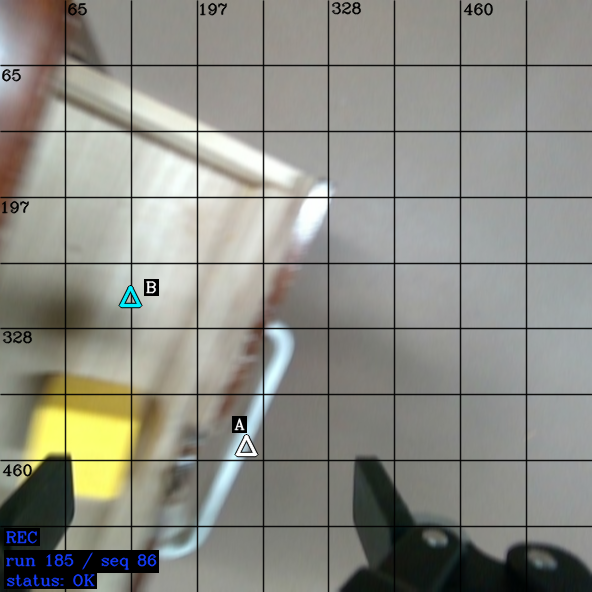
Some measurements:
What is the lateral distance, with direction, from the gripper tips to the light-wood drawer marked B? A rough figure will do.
6 centimeters left.
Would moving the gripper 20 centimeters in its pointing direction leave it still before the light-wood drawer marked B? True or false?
False.
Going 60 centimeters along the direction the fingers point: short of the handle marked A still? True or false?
False.
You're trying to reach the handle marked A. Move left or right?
Right.
